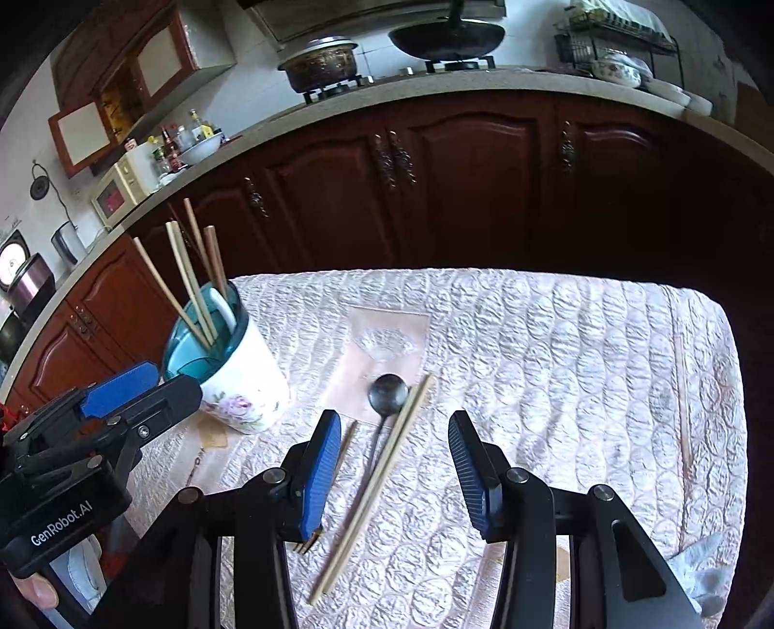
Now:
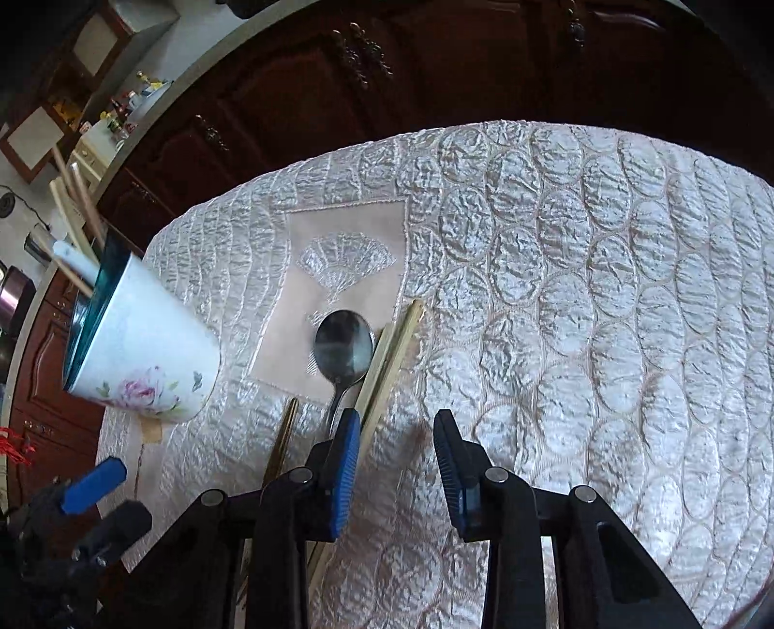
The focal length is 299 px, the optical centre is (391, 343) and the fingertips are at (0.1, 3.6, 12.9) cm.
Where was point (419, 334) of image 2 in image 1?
[431, 390]
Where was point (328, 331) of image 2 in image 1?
[381, 384]
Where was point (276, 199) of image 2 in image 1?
[343, 295]
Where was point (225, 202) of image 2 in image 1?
[298, 284]
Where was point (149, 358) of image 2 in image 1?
[255, 383]
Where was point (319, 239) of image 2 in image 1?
[372, 329]
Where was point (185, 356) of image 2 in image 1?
[272, 387]
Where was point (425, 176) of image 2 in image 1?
[442, 303]
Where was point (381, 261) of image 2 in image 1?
[411, 348]
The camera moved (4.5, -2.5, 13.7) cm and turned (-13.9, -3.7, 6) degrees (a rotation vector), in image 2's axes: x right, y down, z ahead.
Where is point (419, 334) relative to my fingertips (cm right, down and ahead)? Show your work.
Same point in image 1: (431, 390)
Lens distortion: small
Without the rotation = (431, 390) rotated by (13.9, 3.7, -6) degrees = (451, 312)
Shift in x = 451 - 419 = 32 px
Pixels from centre = 451 - 391 = 60 px
Depth = (focal length * move right - pixels from centre * move ahead) / shift = (299 * 4.5 - 60 * 13.7) / 32 = (1345.5 - 822) / 32 = 523.5 / 32 = 16.4 cm
Right of the camera = (x - centre x) * depth / focal length = (419 - 391) * 16.4 / 299 = 1.5 cm
Down from the camera = (y - centre y) * depth / focal length = (334 - 343) * 16.4 / 299 = -0.5 cm
From the fingertips = (right, down, depth) - fingertips = (1.5, -0.5, 16.4) - (0.1, 3.6, 12.9) = (1.4, -4.1, 3.5) cm
Between the fingers? no
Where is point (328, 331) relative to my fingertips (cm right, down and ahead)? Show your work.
Same point in image 1: (381, 384)
Lens distortion: small
Without the rotation = (381, 384) rotated by (13.9, 3.7, -6) degrees = (401, 311)
Shift in x = 401 - 328 = 73 px
Pixels from centre = 401 - 391 = 10 px
Depth = (focal length * move right - pixels from centre * move ahead) / shift = (299 * 4.5 - 10 * 13.7) / 73 = (1345.5 - 137) / 73 = 1208.5 / 73 = 16.6 cm
Right of the camera = (x - centre x) * depth / focal length = (328 - 391) * 16.6 / 299 = -3.5 cm
Down from the camera = (y - centre y) * depth / focal length = (331 - 343) * 16.6 / 299 = -0.7 cm
From the fingertips = (right, down, depth) - fingertips = (-3.5, -0.7, 16.6) - (0.1, 3.6, 12.9) = (-3.6, -4.3, 3.7) cm
Between the fingers? no
